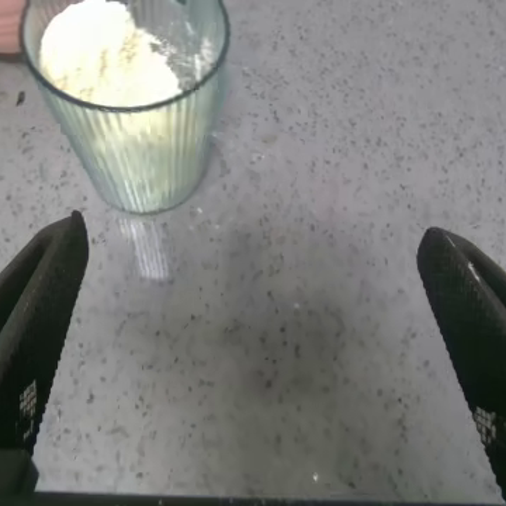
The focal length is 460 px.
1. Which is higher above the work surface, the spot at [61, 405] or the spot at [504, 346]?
The spot at [504, 346]
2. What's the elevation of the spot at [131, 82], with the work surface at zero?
7.1 centimeters
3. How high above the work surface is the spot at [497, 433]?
16.1 centimeters
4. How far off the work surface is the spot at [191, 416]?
0.0 centimeters
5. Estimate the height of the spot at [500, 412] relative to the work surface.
16.4 centimeters
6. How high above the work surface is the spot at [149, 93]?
6.9 centimeters
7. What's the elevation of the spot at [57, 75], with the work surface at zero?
8.7 centimeters
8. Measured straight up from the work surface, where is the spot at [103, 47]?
8.0 centimeters
